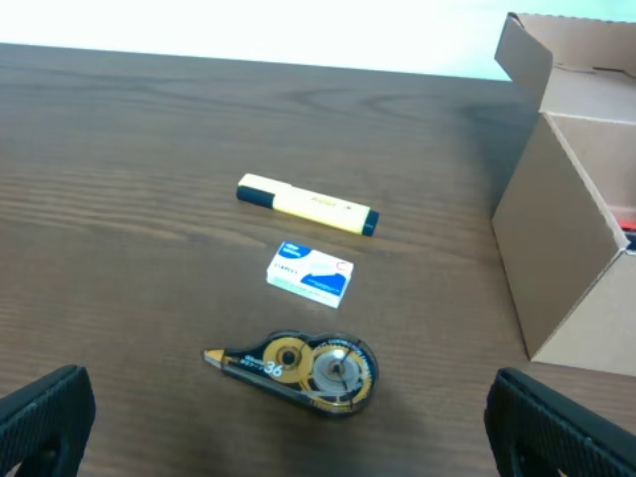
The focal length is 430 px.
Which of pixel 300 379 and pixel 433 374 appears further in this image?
pixel 433 374

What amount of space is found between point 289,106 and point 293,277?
0.880 ft

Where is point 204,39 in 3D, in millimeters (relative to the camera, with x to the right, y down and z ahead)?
(-152, -266, 562)

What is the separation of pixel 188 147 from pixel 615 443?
40.3cm

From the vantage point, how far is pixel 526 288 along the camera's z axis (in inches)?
11.85

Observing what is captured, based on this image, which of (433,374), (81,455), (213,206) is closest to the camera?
(81,455)

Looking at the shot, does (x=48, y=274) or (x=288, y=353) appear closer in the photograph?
(x=288, y=353)

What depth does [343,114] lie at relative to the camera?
486 millimetres

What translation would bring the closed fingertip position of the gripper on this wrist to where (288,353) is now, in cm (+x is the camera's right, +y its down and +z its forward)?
(-1.0, 3.2, 15.2)

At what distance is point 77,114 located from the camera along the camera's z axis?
44.0 centimetres

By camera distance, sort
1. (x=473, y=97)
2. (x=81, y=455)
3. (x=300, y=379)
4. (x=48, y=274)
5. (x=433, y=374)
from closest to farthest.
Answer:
(x=81, y=455)
(x=300, y=379)
(x=433, y=374)
(x=48, y=274)
(x=473, y=97)

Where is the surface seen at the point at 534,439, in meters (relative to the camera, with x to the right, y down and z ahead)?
(0.040, 0.037, 0.081)

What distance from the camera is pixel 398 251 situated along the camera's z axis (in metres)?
0.334

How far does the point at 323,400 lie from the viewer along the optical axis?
9.11 inches

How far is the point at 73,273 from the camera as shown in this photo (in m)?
0.286

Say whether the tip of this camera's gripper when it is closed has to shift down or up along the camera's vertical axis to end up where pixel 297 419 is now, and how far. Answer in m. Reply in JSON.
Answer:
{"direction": "down", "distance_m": 0.063}

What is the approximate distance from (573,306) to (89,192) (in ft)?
1.166

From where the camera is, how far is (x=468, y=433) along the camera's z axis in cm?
23.6

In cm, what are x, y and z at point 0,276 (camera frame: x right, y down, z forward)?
(-21.7, 2.6, 27.7)

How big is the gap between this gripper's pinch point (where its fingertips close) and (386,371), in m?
0.175

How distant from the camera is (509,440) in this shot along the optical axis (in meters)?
0.089

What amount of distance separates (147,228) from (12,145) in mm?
193

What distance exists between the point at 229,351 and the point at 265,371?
26 mm

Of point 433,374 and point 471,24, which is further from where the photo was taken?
point 471,24

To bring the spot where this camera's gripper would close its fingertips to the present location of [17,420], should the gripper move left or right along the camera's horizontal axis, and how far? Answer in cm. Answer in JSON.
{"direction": "left", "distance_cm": 4.2}

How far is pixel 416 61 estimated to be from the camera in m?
0.579

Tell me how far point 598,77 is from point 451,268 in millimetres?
221
